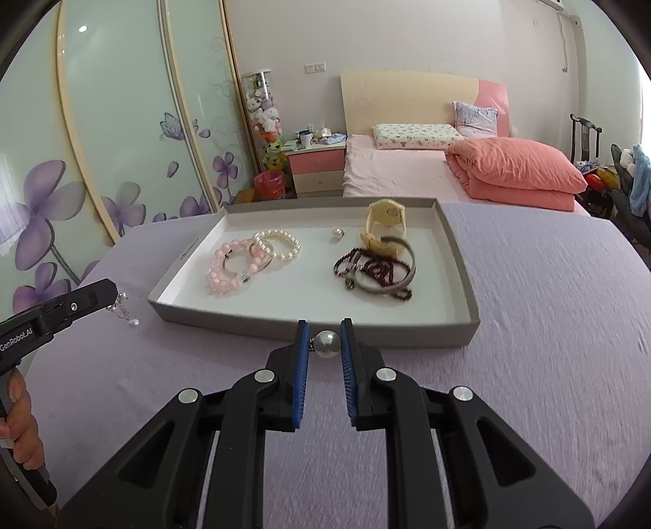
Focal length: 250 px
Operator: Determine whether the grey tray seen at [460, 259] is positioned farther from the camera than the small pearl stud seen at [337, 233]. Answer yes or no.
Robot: no
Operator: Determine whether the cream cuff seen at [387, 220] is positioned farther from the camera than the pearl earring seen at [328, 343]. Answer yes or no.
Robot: yes
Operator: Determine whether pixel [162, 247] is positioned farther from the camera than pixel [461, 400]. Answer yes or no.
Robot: yes
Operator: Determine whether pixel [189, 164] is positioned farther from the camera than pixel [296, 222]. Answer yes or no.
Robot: yes
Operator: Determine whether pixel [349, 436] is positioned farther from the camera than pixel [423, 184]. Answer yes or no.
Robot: no
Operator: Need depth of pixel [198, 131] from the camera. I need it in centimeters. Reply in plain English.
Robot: The image puts pixel [198, 131] at a depth of 131.0 cm.
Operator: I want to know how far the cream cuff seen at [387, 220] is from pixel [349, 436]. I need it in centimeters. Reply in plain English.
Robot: As the crow flies, the cream cuff seen at [387, 220] to pixel [349, 436] is 24.9 cm.
